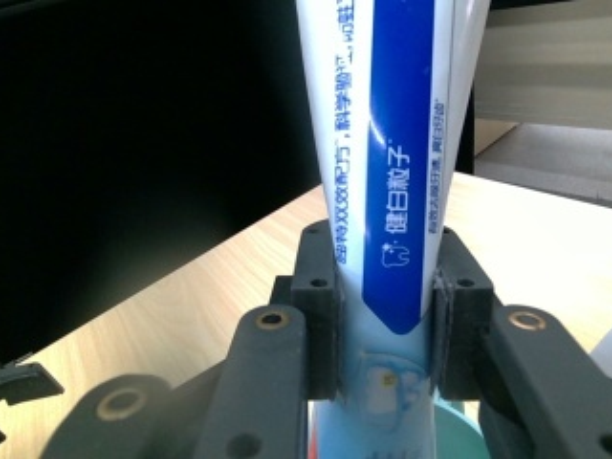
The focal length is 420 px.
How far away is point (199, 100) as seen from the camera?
0.87 m

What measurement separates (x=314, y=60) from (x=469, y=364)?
0.210 ft

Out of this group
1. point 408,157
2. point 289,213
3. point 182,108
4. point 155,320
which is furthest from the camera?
point 182,108

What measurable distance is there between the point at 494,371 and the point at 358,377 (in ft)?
0.09

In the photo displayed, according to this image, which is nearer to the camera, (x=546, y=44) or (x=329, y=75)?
(x=329, y=75)

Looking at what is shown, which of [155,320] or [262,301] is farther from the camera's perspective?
[155,320]

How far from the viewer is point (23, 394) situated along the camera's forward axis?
264 mm

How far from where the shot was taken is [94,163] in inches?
31.76

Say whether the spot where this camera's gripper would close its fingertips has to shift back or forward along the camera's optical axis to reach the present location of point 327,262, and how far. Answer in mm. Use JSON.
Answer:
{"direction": "back", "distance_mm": 27}

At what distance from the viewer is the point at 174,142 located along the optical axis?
86.0cm

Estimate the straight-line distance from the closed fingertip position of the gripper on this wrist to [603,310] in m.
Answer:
0.26

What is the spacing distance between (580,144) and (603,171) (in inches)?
7.63

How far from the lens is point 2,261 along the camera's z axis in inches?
30.89

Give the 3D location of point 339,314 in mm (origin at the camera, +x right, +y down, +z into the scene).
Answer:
(7, 17, 83)

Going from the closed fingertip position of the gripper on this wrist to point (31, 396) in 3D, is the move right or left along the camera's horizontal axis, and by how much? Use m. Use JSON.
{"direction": "left", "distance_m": 0.183}

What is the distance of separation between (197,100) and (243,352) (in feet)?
2.87

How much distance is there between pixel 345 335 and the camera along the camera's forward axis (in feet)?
0.28

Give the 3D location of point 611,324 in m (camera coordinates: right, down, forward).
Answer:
(0.207, 0.064, 0.265)

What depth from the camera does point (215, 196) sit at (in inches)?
36.48

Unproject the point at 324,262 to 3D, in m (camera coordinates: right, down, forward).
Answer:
(0.004, 0.007, 0.084)

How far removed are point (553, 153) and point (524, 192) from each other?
1.22 m

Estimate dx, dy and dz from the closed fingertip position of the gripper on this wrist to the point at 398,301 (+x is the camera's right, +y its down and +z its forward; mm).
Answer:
(1, 8, -31)

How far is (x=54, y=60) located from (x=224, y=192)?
38.1cm

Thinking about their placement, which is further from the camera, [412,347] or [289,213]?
[289,213]

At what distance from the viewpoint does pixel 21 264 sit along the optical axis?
79.9cm

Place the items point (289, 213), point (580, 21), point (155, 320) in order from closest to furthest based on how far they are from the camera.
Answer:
point (155, 320) → point (289, 213) → point (580, 21)

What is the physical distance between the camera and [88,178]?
80.9 centimetres
